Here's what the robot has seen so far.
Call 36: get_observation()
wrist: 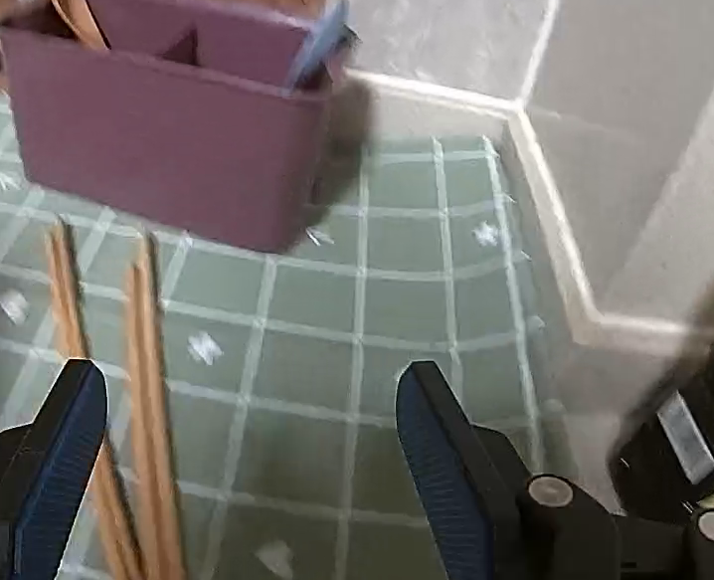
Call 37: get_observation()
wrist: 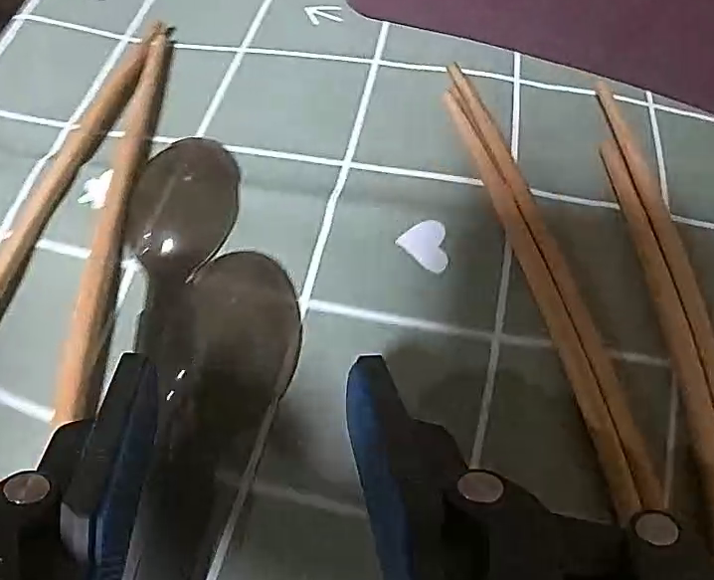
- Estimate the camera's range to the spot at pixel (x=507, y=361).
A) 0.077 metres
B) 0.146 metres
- B
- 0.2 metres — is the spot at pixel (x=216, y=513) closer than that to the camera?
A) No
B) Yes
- B
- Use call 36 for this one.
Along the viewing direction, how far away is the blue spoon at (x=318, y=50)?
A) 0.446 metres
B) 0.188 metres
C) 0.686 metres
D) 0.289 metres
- D
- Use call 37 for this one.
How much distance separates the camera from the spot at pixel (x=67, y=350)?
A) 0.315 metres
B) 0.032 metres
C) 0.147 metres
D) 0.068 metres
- C
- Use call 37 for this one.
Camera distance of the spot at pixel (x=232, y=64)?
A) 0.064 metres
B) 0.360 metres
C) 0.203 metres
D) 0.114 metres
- C
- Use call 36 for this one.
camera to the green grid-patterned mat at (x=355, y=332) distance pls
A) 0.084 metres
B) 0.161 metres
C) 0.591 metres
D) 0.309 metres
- D
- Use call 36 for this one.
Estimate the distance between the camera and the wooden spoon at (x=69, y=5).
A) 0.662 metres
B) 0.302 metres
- B
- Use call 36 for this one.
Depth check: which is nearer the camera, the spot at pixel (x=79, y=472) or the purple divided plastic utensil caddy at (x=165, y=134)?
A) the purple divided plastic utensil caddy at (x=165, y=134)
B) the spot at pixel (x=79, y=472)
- B
